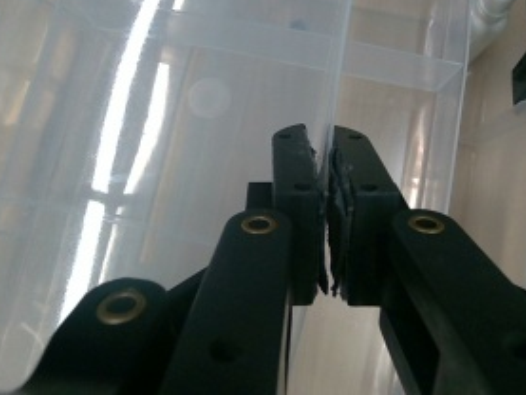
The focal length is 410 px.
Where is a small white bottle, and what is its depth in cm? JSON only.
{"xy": [492, 2], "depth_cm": 24.6}
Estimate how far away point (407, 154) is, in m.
0.302
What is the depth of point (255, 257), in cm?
7.0
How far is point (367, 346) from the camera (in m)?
0.282
